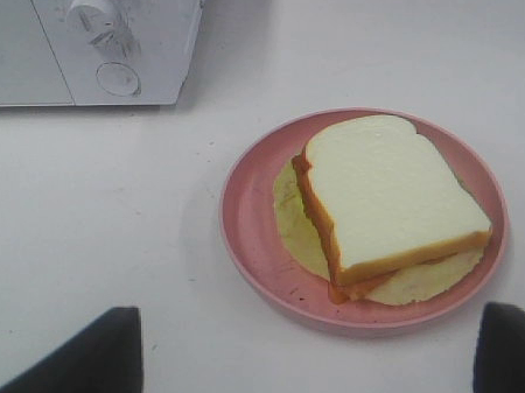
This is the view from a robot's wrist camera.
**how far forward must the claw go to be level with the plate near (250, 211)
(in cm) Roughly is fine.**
32 cm

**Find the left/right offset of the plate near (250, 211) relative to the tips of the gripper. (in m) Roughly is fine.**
0.04 m to the left

